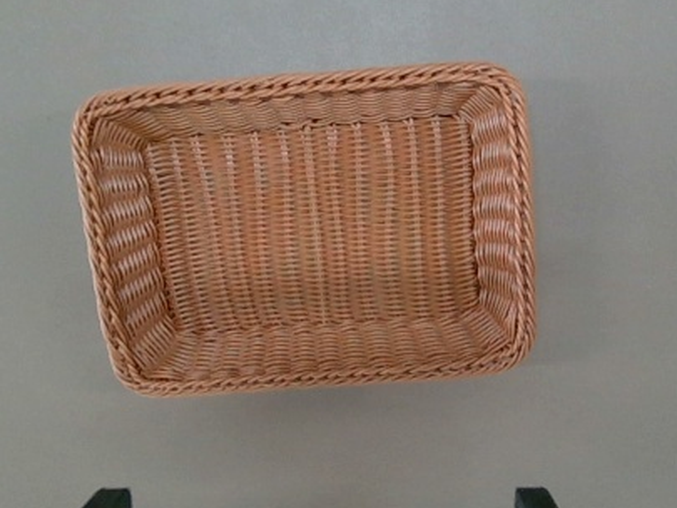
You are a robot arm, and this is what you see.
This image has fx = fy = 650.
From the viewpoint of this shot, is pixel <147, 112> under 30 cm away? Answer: no
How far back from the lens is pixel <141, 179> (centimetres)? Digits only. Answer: 54.4
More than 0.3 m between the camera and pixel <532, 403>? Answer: yes
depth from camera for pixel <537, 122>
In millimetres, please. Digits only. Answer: 532
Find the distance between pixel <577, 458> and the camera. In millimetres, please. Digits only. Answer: 582
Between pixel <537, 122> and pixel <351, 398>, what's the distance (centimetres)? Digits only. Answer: 28.7
